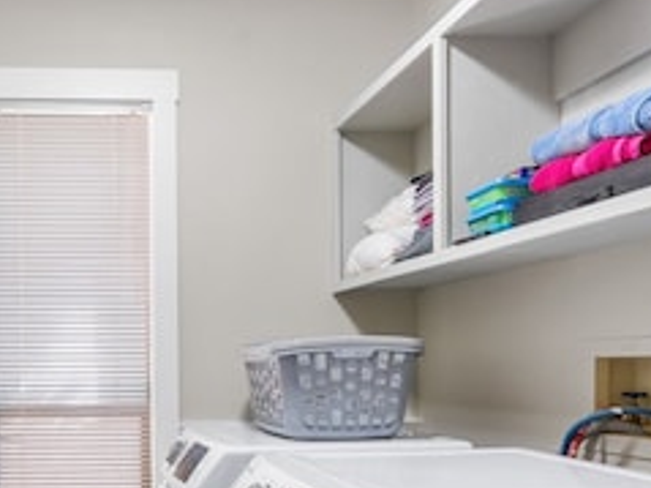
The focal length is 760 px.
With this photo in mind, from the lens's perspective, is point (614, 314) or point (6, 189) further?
point (6, 189)

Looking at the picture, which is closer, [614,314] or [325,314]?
[614,314]

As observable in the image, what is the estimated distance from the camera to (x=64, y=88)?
2.49 m

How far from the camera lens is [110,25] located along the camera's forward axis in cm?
260

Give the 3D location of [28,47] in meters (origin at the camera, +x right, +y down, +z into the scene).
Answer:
(-1.00, -0.66, 2.50)

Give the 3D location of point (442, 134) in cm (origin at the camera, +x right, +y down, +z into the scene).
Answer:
(23, -23, 191)

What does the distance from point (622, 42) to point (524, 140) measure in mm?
280

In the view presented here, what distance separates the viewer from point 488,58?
198 cm

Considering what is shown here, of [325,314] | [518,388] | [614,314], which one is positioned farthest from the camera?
[325,314]

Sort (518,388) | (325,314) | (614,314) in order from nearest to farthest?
(614,314)
(518,388)
(325,314)

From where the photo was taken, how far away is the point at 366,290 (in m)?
2.72

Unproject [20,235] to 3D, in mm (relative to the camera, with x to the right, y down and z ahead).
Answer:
(-1022, -41, 2419)

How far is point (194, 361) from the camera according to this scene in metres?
2.55

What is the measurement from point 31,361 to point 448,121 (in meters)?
1.47

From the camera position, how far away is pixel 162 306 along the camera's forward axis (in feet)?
8.26

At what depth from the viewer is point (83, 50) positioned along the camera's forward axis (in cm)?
256

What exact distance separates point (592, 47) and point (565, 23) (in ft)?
0.32

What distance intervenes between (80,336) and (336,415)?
0.97 metres

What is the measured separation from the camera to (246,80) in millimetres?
2737

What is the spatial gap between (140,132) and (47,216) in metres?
0.43

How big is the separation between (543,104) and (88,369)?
1.51 metres

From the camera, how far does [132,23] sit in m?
2.63
